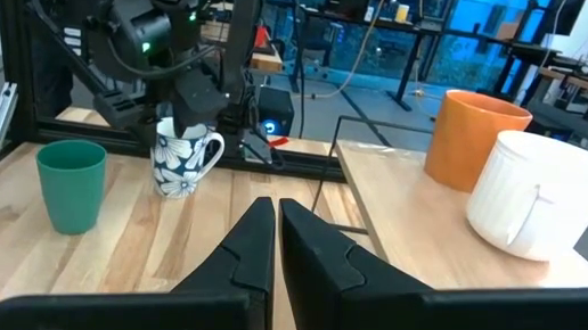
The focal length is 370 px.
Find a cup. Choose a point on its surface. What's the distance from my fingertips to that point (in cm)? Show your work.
Where the fingertips would meet: pixel (285, 212), depth ≈ 10.9 cm
Cup: pixel (72, 184), depth ≈ 42.2 cm
Ahead = object depth - fingertip depth = 42.2 - 10.9 = 31.3 cm
Right of the fingertips ≈ -21.3 cm
Down from the fingertips ≈ 2.3 cm
Distance = sqrt(ahead^2 + right^2 + down^2) = sqrt(31.3^2 + (-21.3)^2 + 2.3^2) = 37.9 cm
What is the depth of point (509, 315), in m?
0.036
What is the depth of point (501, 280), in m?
0.287
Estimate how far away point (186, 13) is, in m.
0.370
